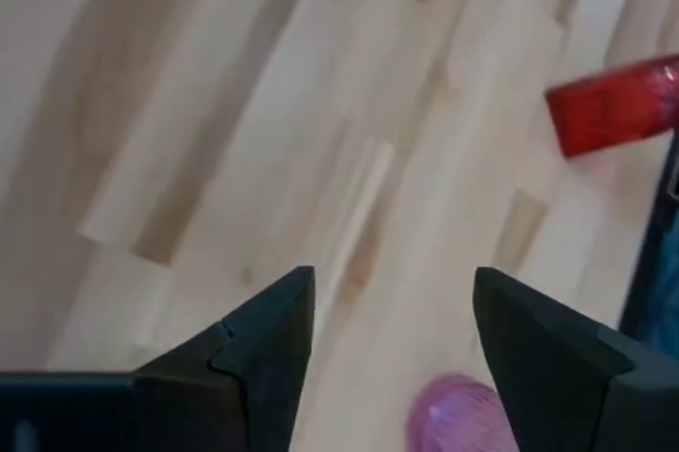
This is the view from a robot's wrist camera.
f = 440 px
(1) The arm sets a ruler down so it separates the ribbed pink vase near x=459, y=424 from the red vase near x=619, y=106. Which side of the ruler is the ribbed pink vase near x=459, y=424 on in the image, left or right?
Solution: left
(2) After giving the photo a quarter turn to the right, is the gripper below or above the red vase near x=619, y=106?
Solution: above
(3) Suppose the ribbed pink vase near x=459, y=424 was the goal and the gripper had been traveling to the left as the camera sees it. Has it overshot or stopped short?
Solution: overshot
